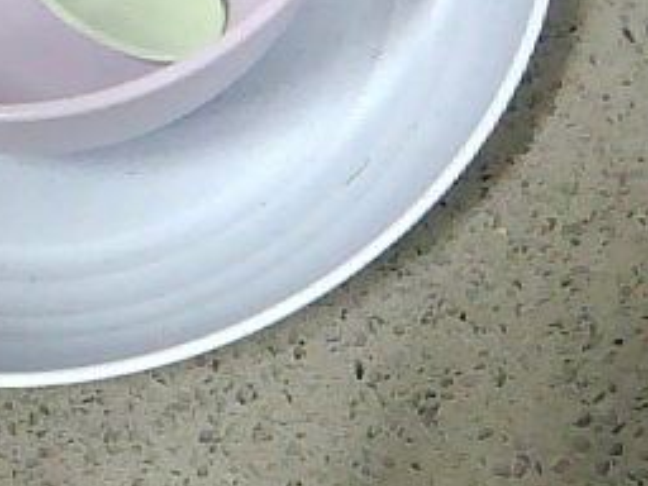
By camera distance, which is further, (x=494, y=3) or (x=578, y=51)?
(x=578, y=51)

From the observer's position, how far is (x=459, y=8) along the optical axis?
264 mm

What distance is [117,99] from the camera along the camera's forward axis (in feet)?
0.704

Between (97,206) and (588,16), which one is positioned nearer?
(97,206)

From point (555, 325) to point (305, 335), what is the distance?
0.165 ft

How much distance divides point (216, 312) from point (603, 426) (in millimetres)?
79

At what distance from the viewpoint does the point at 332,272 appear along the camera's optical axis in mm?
229

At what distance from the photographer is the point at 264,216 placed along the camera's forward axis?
256mm

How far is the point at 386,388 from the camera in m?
0.256

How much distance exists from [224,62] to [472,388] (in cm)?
8.4

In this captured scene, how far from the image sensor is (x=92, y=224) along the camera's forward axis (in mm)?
259

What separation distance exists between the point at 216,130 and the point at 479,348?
7.1 cm

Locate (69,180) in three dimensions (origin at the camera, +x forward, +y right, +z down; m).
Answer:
(0.263, -0.054, -0.013)

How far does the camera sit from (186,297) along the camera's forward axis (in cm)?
24.3

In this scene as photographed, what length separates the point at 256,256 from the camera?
248mm

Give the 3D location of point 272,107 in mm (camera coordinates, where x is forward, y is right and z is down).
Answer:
(269, -11, -29)

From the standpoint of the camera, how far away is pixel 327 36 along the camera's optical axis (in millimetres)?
276

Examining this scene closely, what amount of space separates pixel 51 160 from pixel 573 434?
120mm

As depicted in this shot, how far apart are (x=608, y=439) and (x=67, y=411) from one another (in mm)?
107

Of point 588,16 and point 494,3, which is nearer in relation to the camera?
point 494,3

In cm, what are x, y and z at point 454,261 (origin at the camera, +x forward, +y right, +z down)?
(26.7, 2.7, 0.4)
